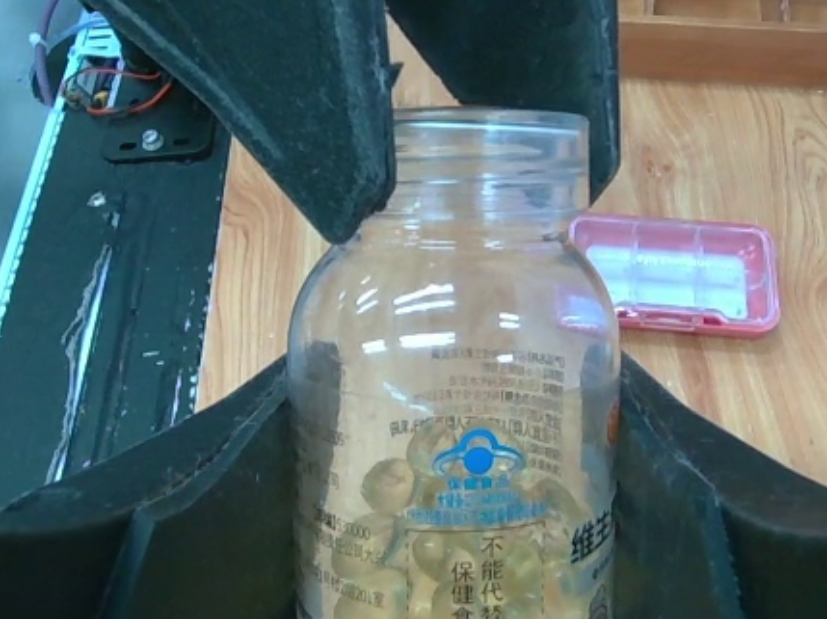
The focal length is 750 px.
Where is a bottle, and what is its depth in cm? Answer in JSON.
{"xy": [453, 334], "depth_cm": 9.2}
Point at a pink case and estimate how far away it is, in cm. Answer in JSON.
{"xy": [681, 276], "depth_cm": 41.6}
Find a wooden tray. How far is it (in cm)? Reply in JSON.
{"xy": [723, 2], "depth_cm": 54.9}
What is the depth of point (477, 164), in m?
0.09
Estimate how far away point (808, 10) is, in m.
0.54
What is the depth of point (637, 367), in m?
0.13
